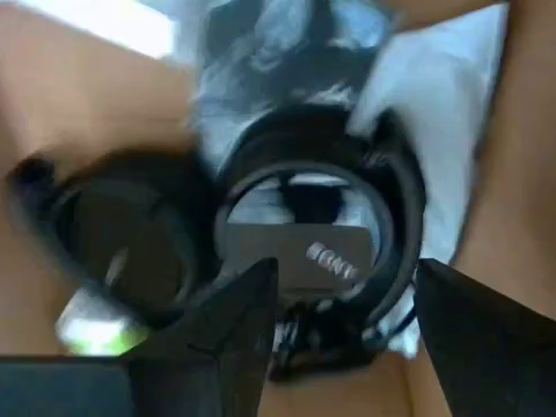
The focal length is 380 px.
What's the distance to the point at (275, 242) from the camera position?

15.2 cm

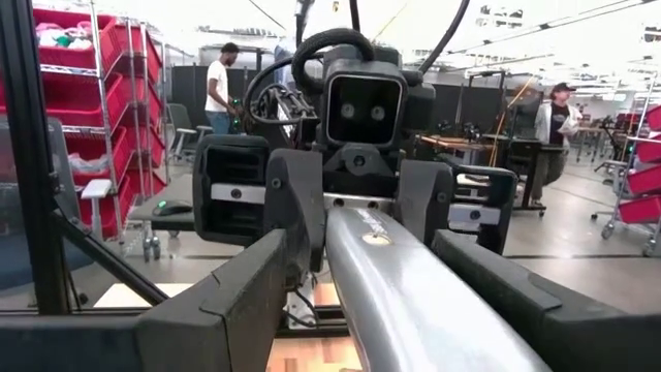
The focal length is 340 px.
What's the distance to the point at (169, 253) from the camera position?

263.8 cm

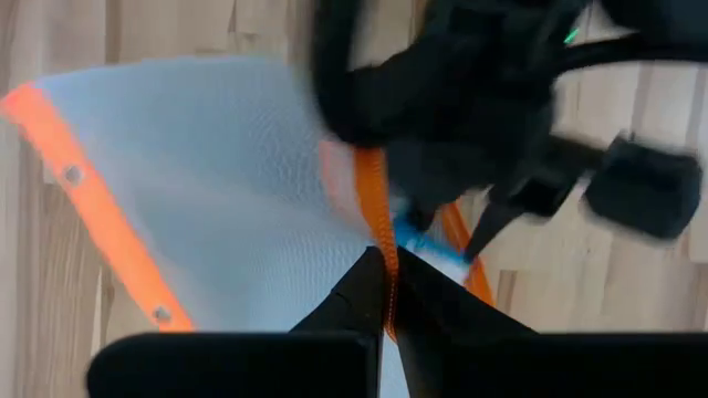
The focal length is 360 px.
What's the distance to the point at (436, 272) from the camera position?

8.5 cm

